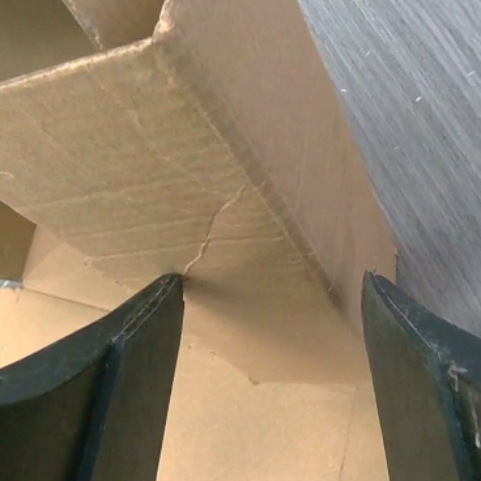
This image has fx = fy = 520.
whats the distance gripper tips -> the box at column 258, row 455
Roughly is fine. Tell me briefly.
Close to 5 in.

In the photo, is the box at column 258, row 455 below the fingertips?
Yes.

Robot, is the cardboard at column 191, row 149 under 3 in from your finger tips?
yes

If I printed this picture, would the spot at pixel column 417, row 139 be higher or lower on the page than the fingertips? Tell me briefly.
The spot at pixel column 417, row 139 is higher in the picture.

